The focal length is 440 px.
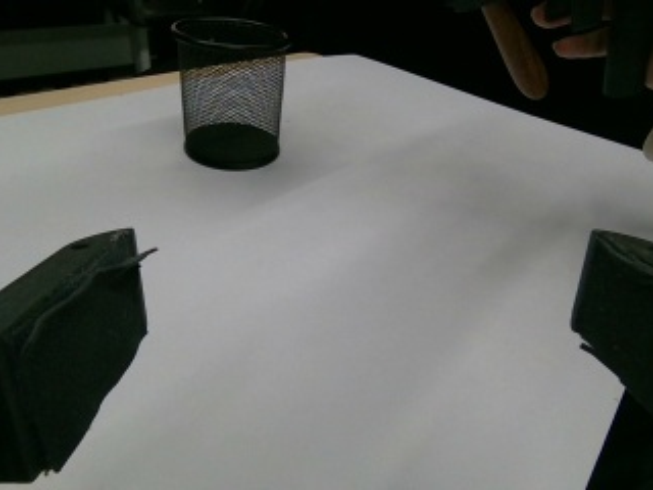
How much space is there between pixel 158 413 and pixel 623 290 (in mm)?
182

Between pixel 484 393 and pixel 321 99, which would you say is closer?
pixel 484 393

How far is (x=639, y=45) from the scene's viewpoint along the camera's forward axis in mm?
276

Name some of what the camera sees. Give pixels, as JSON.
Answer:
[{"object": "mesh cup", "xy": [229, 92]}]

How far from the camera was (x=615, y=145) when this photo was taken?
0.561 meters

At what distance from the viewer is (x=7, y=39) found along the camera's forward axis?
1.448m

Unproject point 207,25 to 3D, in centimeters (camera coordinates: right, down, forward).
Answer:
(-9.6, -17.7, 35.4)

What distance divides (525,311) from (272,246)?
0.168m

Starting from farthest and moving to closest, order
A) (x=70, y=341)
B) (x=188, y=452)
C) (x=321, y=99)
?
(x=321, y=99)
(x=188, y=452)
(x=70, y=341)

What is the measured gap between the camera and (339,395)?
21.1 cm

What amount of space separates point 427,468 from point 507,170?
0.343m

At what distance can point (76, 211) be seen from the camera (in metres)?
0.302

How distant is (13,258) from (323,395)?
7.80 inches

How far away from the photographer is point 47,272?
0.234 feet

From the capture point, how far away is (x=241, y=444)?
0.186 m

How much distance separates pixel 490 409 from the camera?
0.707 feet

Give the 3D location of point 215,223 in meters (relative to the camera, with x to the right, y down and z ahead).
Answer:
(-0.078, -0.015, 0.310)

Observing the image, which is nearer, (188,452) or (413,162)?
(188,452)
